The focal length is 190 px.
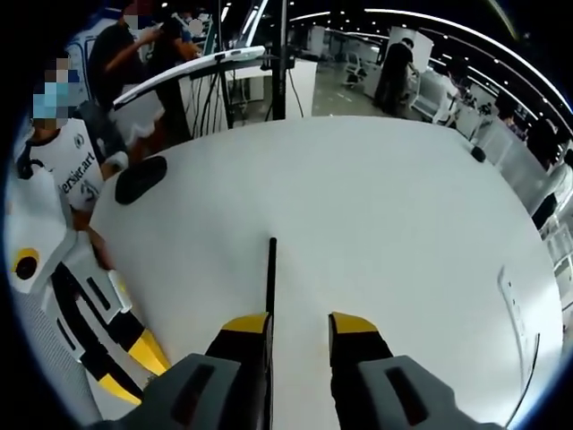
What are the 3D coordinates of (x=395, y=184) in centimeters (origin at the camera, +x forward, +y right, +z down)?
(24.1, 14.5, -5.6)

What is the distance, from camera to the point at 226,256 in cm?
16.6

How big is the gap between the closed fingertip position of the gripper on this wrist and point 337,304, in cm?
3.9

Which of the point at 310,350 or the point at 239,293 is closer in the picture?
the point at 310,350

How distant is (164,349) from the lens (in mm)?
106

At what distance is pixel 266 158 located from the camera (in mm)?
257

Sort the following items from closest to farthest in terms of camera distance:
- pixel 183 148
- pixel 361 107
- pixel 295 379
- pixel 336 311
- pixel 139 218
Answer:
pixel 295 379 < pixel 336 311 < pixel 139 218 < pixel 183 148 < pixel 361 107

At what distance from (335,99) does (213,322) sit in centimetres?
316.4

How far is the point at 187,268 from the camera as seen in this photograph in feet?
0.511

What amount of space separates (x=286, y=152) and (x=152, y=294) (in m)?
0.250

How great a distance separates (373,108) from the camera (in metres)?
2.430

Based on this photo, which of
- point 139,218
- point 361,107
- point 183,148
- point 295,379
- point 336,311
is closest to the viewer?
point 295,379

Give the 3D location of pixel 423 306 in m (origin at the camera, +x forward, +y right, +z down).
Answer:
(0.139, 0.125, 0.081)

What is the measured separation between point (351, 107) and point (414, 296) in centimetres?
292.1

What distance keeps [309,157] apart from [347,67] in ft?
13.336

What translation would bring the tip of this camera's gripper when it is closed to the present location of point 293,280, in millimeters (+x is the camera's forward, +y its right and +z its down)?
(31, -5, -13)

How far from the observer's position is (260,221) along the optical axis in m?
0.191

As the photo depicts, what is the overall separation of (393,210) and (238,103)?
90.82 inches

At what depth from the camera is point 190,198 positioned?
20.7cm

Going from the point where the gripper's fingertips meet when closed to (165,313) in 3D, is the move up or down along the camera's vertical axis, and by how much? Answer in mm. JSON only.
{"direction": "down", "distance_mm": 19}

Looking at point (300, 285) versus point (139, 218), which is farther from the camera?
point (139, 218)

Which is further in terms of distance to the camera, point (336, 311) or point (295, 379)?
point (336, 311)

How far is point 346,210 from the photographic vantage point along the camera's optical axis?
20.6cm

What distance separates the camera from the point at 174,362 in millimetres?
102

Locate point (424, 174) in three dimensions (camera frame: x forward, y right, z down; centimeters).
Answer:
(26.7, 22.9, -8.5)

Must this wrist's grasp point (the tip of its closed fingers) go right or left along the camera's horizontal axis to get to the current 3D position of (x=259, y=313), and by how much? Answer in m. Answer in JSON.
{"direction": "left", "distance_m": 0.032}

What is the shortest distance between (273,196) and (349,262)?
109mm
